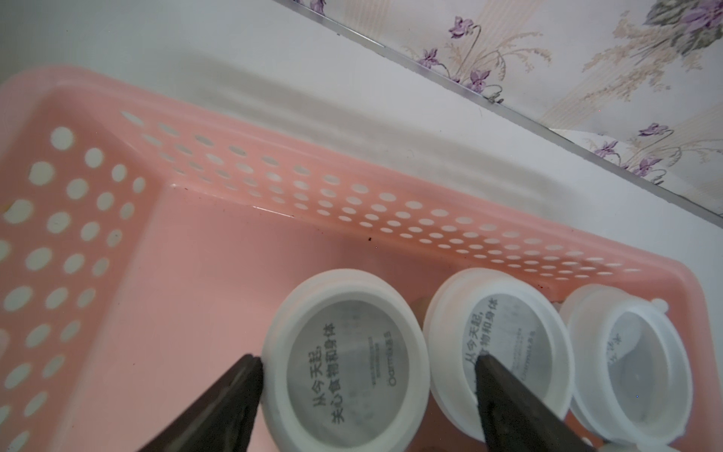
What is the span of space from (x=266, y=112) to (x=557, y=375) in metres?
0.239

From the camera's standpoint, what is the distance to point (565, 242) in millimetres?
134

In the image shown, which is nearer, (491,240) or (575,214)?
(491,240)

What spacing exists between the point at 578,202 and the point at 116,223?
1.245ft

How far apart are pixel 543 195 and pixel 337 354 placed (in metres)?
0.258

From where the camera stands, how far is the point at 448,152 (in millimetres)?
239

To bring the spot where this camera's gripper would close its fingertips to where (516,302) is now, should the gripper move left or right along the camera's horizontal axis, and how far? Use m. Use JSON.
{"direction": "right", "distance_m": 0.073}

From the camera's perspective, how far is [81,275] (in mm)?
125

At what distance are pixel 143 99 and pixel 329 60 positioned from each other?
0.556 ft

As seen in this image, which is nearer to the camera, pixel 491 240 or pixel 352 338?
pixel 352 338

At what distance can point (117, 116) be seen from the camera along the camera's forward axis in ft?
0.377

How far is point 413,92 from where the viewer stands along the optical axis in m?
0.245

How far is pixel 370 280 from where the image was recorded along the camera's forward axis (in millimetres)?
102

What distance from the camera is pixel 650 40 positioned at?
213mm

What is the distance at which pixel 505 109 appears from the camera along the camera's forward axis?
0.295 m

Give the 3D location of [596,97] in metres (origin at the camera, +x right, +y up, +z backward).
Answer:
(0.246, 0.123, -0.263)

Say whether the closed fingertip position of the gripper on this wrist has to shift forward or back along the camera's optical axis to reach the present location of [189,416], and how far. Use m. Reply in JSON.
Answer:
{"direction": "back", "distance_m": 0.025}

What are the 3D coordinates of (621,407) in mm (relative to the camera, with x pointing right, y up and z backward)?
(129, -84, -124)

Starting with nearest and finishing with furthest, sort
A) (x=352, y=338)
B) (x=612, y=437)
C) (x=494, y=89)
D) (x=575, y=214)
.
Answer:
(x=352, y=338) < (x=612, y=437) < (x=575, y=214) < (x=494, y=89)

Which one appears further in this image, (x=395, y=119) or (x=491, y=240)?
(x=395, y=119)

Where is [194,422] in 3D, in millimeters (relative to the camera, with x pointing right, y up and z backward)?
(-45, -50, -68)

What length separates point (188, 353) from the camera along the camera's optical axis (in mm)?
149

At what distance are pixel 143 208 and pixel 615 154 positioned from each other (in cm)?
47.4

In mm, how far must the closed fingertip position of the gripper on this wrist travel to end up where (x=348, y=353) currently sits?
7

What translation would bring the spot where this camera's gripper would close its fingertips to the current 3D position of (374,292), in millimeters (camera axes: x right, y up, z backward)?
(5, 26, -5)

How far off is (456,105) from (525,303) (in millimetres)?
200

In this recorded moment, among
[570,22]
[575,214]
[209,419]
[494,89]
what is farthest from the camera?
[494,89]
